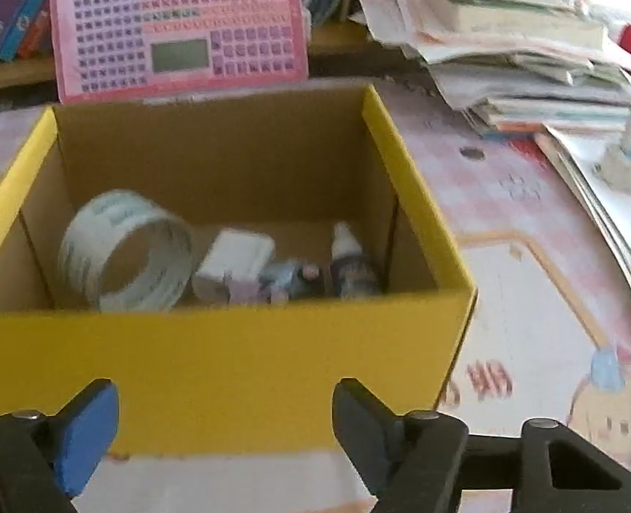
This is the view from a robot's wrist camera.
### need distance the yellow cardboard box located at (205, 365) to the pink keyboard toy located at (175, 15)
In cm, please.
approximately 53.4 cm

### need distance the white charger located at (234, 256) to the small bottle located at (347, 270)
In cm, please.
approximately 7.8 cm

### need distance the surface at (297, 79) to the greyish toy located at (277, 281)
In cm, please.
approximately 41.2 cm

### need distance the surface at (280, 273) to the surface at (303, 95)
In cm, please.
approximately 13.1 cm

### need distance the surface at (532, 200) to the surface at (415, 184)
In cm, please.
approximately 25.8 cm

### need distance the surface at (254, 412) to the surface at (297, 450)
In cm, please.
approximately 4.8 cm

